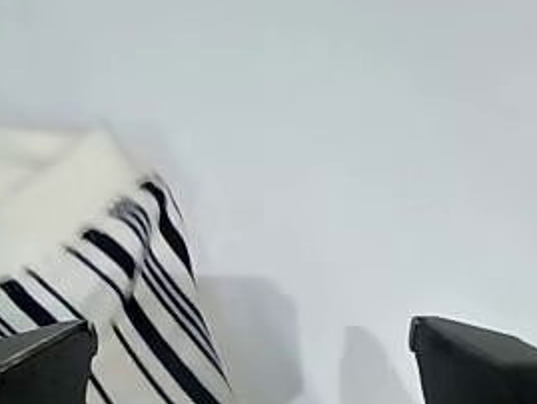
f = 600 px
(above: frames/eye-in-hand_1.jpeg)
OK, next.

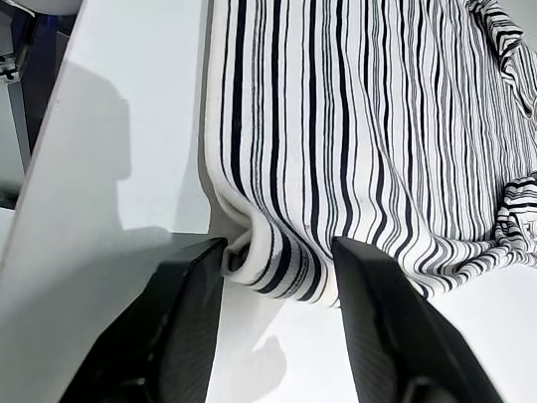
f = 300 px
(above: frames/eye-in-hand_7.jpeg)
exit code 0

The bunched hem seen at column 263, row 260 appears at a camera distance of 9.6 centimetres.
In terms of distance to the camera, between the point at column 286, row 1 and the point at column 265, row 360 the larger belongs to the point at column 286, row 1.
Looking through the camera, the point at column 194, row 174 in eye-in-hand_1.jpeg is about 17.4 centimetres away.
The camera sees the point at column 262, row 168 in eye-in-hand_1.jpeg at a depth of 17.4 centimetres.
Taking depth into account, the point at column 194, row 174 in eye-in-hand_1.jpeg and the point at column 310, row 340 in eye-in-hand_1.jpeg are 5.9 centimetres apart.
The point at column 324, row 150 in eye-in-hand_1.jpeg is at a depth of 17.5 centimetres.
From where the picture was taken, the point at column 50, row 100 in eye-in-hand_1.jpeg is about 19.2 centimetres away.
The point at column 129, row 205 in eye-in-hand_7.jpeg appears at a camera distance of 9.6 centimetres.
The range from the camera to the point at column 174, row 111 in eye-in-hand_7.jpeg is 10.9 centimetres.
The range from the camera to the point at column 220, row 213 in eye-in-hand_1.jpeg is 16.7 centimetres.
